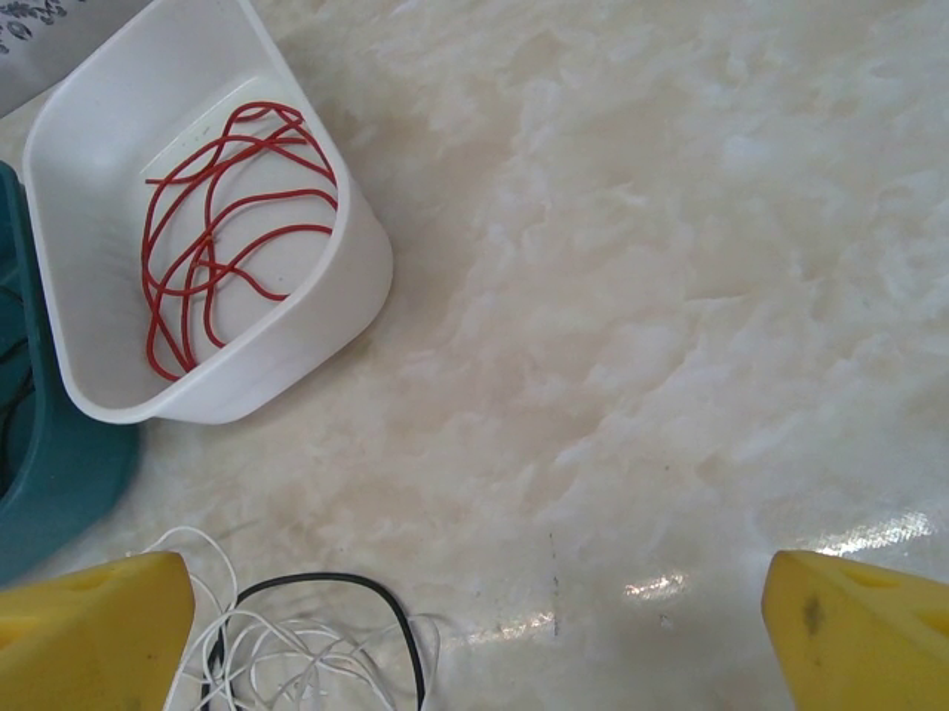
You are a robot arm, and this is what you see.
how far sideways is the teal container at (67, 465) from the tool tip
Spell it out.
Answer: Nineteen centimetres left.
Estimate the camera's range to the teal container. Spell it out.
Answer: Twenty-seven centimetres.
